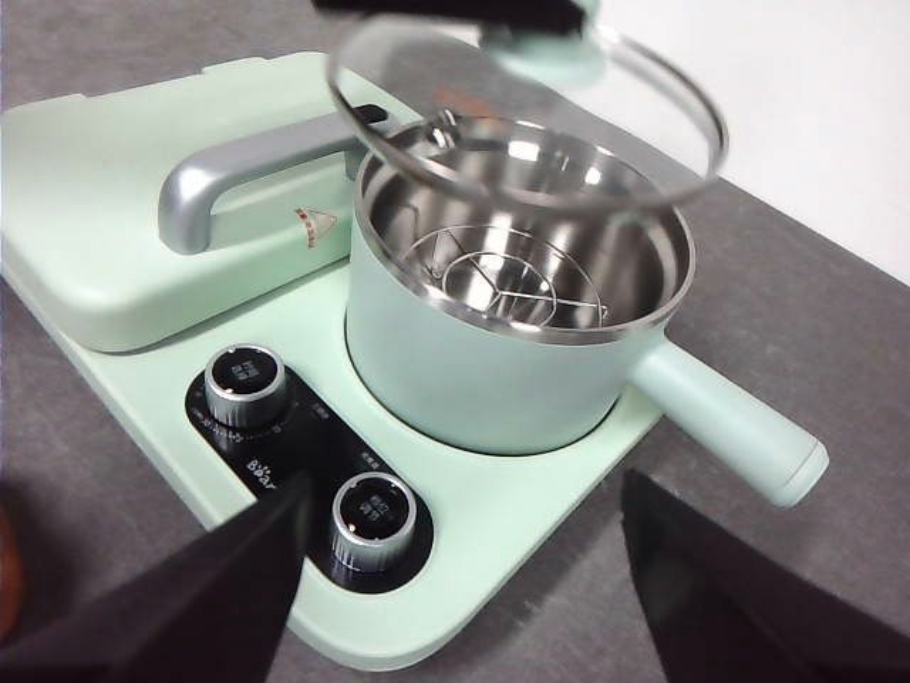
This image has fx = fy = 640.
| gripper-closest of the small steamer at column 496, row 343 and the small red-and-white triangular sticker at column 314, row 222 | the small steamer |
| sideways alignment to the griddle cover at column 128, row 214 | left 16.3 centimeters |
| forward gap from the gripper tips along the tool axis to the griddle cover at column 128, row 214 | 20.8 centimeters |
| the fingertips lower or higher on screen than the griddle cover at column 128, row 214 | lower |
